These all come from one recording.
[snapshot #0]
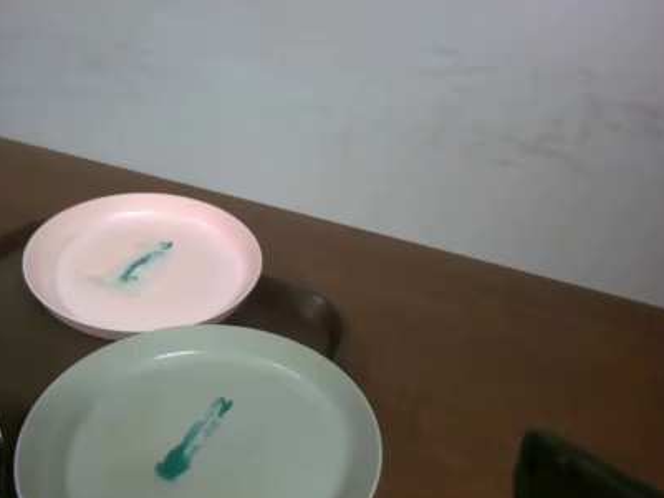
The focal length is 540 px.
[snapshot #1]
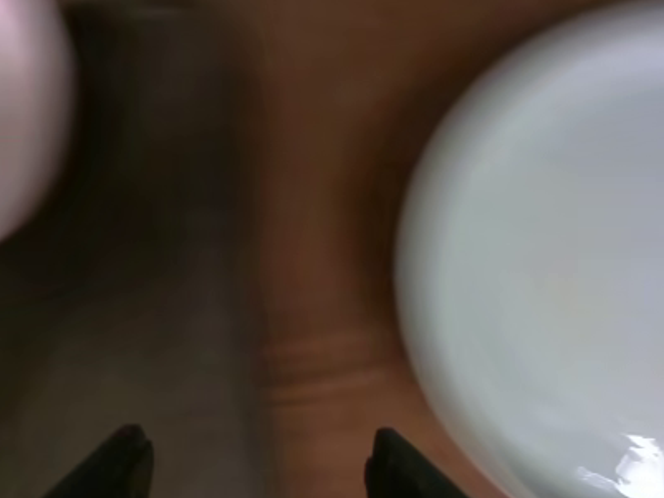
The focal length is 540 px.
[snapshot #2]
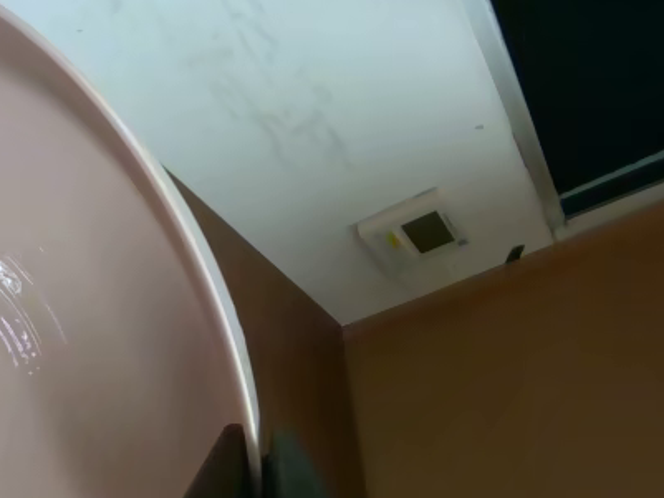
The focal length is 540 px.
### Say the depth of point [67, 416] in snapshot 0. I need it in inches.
The camera is 11.1 inches from point [67, 416] in snapshot 0.

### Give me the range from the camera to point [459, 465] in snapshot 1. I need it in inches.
About 9.0 inches.

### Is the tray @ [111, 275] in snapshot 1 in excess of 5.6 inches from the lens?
yes

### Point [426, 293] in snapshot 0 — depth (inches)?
Maybe 21.2 inches.

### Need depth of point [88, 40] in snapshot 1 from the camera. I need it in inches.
Point [88, 40] in snapshot 1 sits about 11.6 inches away.

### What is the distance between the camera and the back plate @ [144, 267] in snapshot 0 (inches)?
It's roughly 17.1 inches from the lens.

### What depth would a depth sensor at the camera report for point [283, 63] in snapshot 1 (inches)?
About 10.5 inches.

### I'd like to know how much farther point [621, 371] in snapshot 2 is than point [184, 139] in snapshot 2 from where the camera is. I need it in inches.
My estimate is 5.1 inches.

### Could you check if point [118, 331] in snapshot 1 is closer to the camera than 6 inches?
no

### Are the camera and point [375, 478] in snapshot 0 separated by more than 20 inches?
no

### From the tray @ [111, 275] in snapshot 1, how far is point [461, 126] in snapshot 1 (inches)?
7.4 inches

